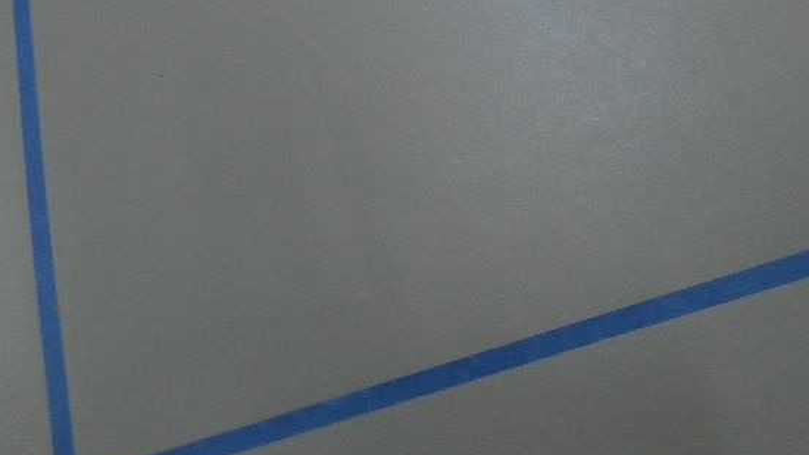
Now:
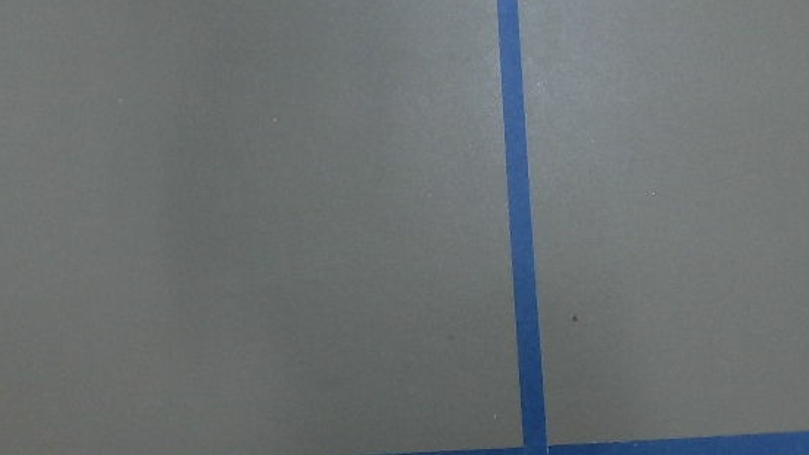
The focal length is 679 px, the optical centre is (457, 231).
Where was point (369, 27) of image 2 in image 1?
out of view
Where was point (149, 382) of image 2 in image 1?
[543, 246]
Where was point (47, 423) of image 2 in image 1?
[456, 310]
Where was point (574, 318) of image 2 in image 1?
out of view
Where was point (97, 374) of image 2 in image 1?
[489, 253]
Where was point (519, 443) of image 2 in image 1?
out of view
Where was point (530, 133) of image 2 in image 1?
out of view
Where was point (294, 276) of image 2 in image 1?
[652, 110]
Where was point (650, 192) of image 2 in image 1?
out of view
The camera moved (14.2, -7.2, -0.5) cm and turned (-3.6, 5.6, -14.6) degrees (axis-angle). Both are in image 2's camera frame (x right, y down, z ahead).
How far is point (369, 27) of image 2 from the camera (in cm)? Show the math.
Match in image 1: out of view, so can't triangulate
Depth ≈ 33.3 cm
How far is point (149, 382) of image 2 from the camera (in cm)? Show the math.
Match in image 1: (543, 246)
Lens distortion: small
Corrected for the turn = (543, 246) rotated by (3.6, -5.6, 14.6) degrees = (476, 216)
Shift in x = 476 − 149 = 327 px
Pixels from centre = 476 − 457 = 19 px
Depth = (focal length × move right − pixels from centre × move ahead) ÷ shift = (679 × 14.2 − 19 × (-0.5)) ÷ 327 = (9641.8 − (-9.5)) ÷ 327 = 9651.3 ÷ 327 = 29.5 cm
